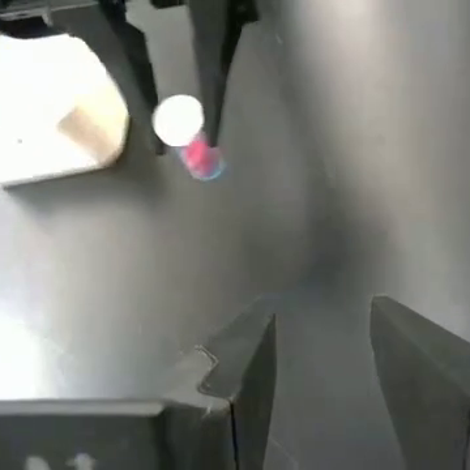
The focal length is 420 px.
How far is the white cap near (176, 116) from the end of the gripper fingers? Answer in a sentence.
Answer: Measured at the fingertips, my distance to the white cap near (176, 116) is 15 centimeters.
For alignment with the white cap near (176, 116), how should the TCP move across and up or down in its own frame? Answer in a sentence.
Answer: In the gripper frame, pointing the fingers straight at the white cap near (176, 116) calls for a shift of 7 centimeters to the left and 4 centimeters up.
